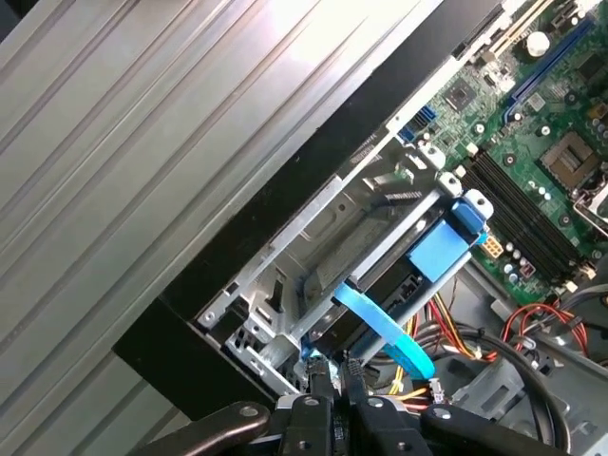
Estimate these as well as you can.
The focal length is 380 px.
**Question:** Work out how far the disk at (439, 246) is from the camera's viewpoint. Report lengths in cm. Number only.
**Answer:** 19.0

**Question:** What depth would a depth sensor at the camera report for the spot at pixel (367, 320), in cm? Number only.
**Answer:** 18.9

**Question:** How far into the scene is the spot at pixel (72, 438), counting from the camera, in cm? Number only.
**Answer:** 35.3

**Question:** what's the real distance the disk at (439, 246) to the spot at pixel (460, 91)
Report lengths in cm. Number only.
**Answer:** 19.4

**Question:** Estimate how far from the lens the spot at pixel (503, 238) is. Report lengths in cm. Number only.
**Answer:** 33.2

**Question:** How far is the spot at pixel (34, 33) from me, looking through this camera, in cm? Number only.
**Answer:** 31.8

